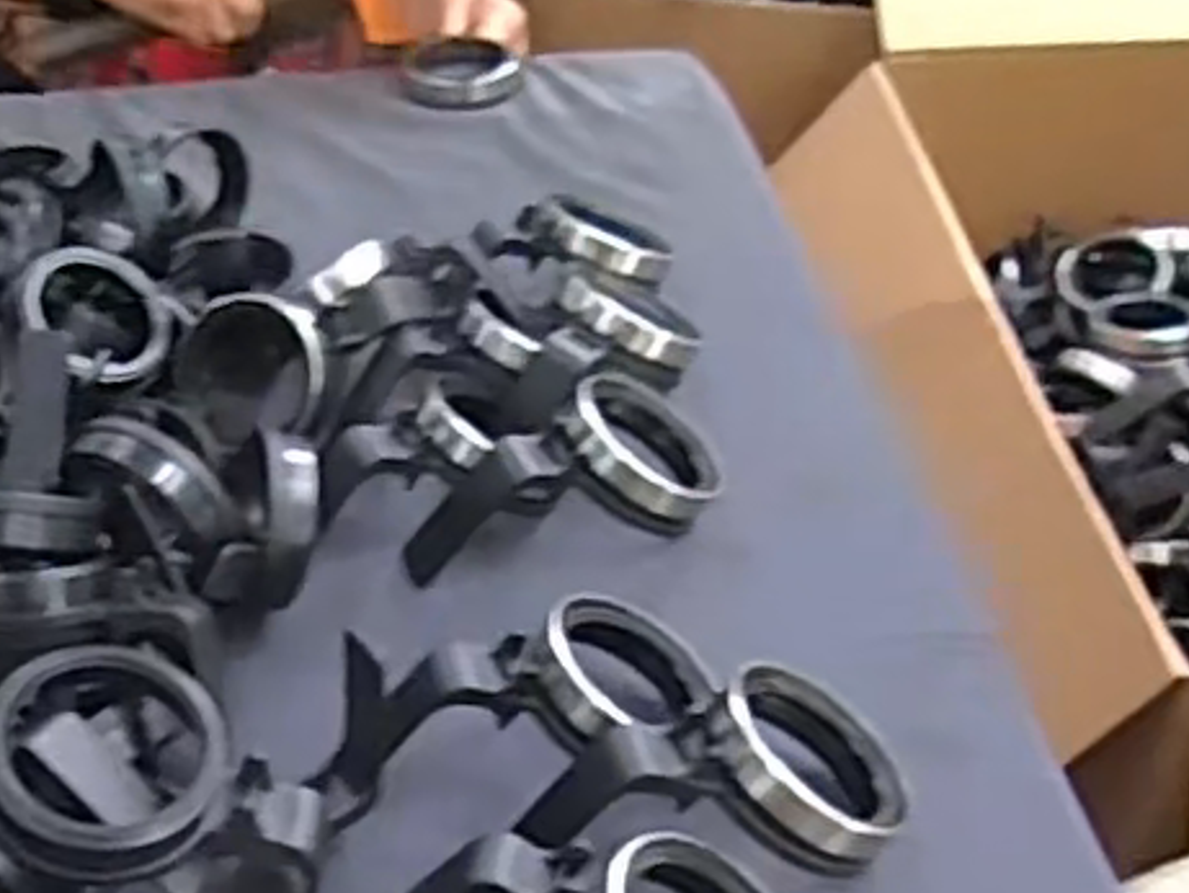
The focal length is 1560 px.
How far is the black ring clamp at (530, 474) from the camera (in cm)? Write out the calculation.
Edges: (405, 545), (719, 482)
Physical span ≈ 13.3 cm
Span in the image = √((719 − 405)² + (545 − 482)²) = 320 px
Depth = focal length × physical span / span in the image = 1560 × 13.3 / 320 = 64.8 cm
